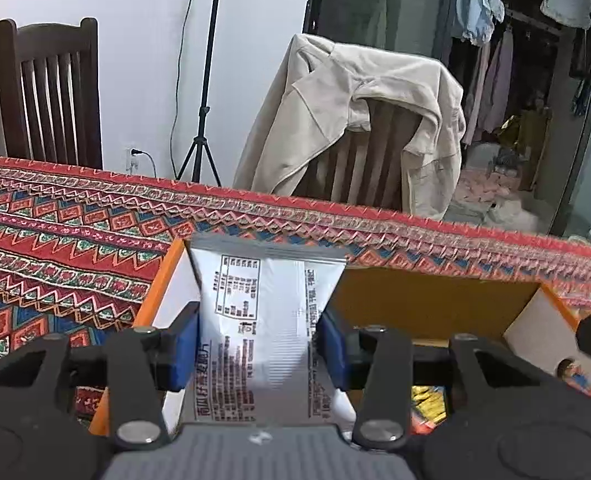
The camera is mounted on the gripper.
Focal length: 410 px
The distance from the camera to pixel 74,276 is 0.343 meters.
Checking pixel 167,215 against pixel 590,31, the one with less depth is pixel 167,215.
The distance separating pixel 513,251 and pixel 282,80 is roughly 0.747 meters.
Checking pixel 569,213 against pixel 85,335, the one with less depth is pixel 85,335.
Relative to the camera, pixel 513,251 sits at a depth of 0.549 meters.
The estimated depth of pixel 282,80 from the camera is 1.038 meters.
Measured in 3D, the distance from pixel 74,276 to pixel 85,335 is 0.084 meters.
The straight-line distance between pixel 590,31 and pixel 167,215 is 3.391 meters.
